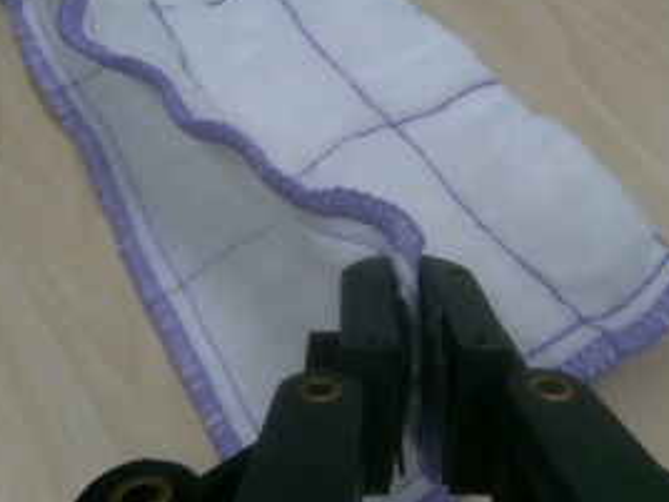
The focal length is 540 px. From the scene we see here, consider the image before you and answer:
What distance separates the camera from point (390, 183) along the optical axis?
0.164m

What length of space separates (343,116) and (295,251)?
0.060 meters

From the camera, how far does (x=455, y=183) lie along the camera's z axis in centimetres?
16.2

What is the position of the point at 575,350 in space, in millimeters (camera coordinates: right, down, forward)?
(54, 22, 119)

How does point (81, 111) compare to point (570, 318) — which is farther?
point (81, 111)

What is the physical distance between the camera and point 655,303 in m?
0.128

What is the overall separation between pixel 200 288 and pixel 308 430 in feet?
0.311

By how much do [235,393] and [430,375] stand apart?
0.058 metres

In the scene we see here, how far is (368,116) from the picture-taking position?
0.578 ft

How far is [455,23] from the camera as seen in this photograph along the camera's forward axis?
0.209 metres

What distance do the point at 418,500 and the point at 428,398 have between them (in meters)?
0.031

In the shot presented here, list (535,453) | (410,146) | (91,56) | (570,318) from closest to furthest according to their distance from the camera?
(535,453), (570,318), (410,146), (91,56)

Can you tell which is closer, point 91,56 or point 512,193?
point 512,193

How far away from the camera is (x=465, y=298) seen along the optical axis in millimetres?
89

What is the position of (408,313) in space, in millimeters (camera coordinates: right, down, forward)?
(14, 11, 99)

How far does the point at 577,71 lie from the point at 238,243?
139 mm

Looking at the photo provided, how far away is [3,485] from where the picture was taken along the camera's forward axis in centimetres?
13.4

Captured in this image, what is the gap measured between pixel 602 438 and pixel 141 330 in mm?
126

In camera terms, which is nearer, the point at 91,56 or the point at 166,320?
the point at 166,320

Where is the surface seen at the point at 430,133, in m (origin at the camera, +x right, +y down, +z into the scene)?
(0.031, -0.037, 0.172)

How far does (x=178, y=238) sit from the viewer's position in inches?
6.38

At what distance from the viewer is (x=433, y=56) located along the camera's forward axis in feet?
0.609

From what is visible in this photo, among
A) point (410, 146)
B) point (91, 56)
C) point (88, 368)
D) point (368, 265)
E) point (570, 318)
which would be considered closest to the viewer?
point (368, 265)
